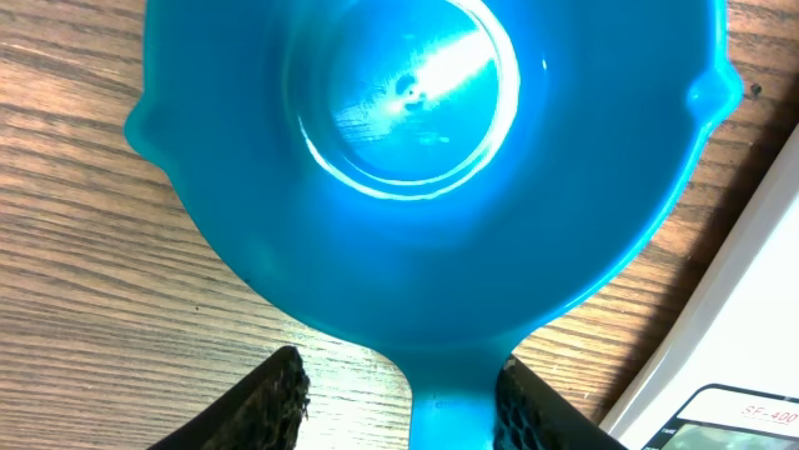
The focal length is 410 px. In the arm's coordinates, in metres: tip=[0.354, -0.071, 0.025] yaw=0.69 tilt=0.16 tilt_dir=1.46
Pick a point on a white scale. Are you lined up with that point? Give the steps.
White scale: pixel (708, 399)
Going straight down, the gripper lands at: (396, 369)
Error right in the image ~ 0.102 m
Error up in the image ~ -0.031 m
Image right, in the arm's axes = (cos(yaw), sin(yaw)) = (cos(0.69), sin(0.69)) = (0.771, 0.637)
Image up, in the arm's axes = (-sin(yaw), cos(yaw)) = (-0.637, 0.771)
Move = error right * image right + error up * image up = 0.102 * (0.771, 0.637) + (-0.031) * (-0.637, 0.771) = (0.098, 0.041) m
Target = tip + move = (0.354, -0.071) + (0.098, 0.041) = (0.452, -0.030) m
Distance to move = sqrt(0.098**2 + 0.041**2) = 0.106 m
Lined up (within 0.02 m)? 0.106 >= 0.02, so no
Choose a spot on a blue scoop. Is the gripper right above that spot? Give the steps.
Blue scoop: pixel (426, 154)
Going straight down, the gripper lands at: (396, 369)
Error right in the image ~ 0.010 m
Error up in the image ~ 0.045 m
Image right, in the arm's axes = (cos(yaw), sin(yaw)) = (cos(0.69), sin(0.69)) = (0.771, 0.637)
Image up, in the arm's axes = (-sin(yaw), cos(yaw)) = (-0.637, 0.771)
Move = error right * image right + error up * image up = 0.010 * (0.771, 0.637) + 0.045 * (-0.637, 0.771) = (-0.021, 0.041) m
Target = tip + move = (0.354, -0.071) + (-0.021, 0.041) = (0.333, -0.030) m
Distance to move = sqrt((-0.021)**2 + 0.041**2) = 0.046 m
Lined up (within 0.02 m)? 0.046 >= 0.02, so no
